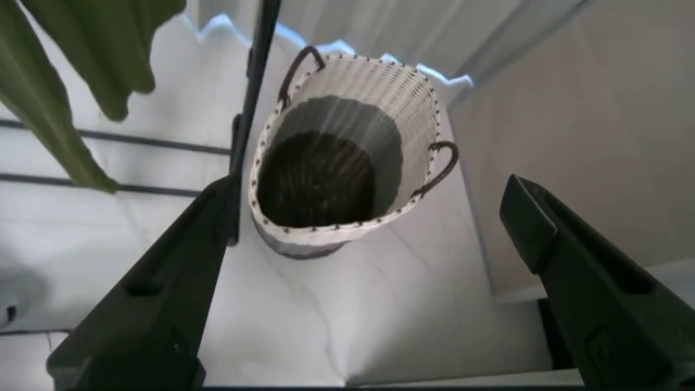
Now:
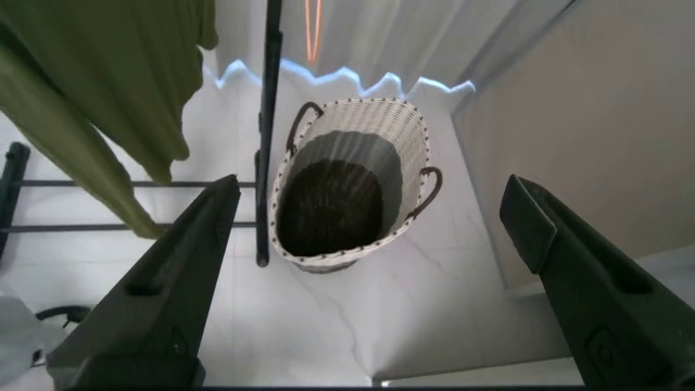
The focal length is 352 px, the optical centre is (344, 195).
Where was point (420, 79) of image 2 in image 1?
[419, 66]
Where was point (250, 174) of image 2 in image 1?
[226, 141]
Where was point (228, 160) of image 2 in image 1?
[202, 122]
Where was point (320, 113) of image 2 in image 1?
[321, 65]
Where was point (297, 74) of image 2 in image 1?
[289, 41]
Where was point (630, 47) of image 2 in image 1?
[655, 42]
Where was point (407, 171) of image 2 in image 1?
[410, 149]
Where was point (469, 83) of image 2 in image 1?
[467, 77]
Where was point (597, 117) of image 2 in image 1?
[611, 115]
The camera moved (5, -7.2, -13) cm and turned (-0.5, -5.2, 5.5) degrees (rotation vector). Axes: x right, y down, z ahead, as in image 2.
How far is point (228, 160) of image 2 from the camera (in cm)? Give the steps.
Same point in image 1: (202, 122)
Lens distortion: small
Corrected for the turn = (202, 122) rotated by (0.5, 5.2, -5.5) degrees = (231, 133)
Parallax in y = 133 - 160 = -27 px
Pixels from centre = 133 - 195 = -62 px
Depth = (focal length · move down - pixels from centre · move ahead) / parallax = (352 · (-7.2) - (-62) · (-13)) / (-27) = (-2534.4 - 806) / (-27) = -3340.4 / (-27) = 123.7 cm
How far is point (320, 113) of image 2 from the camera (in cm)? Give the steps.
Same point in image 1: (321, 65)
Lens distortion: small
Corrected for the turn = (321, 65) rotated by (0.5, 5.2, -5.5) degrees = (340, 63)
Parallax in y = 63 - 113 = -50 px
Pixels from centre = 63 - 195 = -132 px
Depth = (focal length · move down - pixels from centre · move ahead) / parallax = (352 · (-7.2) - (-132) · (-13)) / (-50) = (-2534.4 - 1716) / (-50) = -4250.4 / (-50) = 85.0 cm
